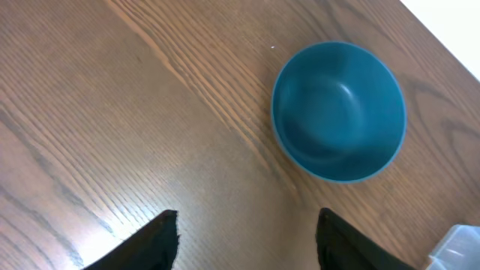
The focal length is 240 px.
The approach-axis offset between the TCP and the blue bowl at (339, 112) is 25.9 centimetres.
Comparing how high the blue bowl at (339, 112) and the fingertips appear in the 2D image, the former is higher.
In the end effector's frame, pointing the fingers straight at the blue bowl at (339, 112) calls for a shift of 14.0 centimetres to the right and 5.2 centimetres down.
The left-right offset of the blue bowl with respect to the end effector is 14.0 centimetres to the right.
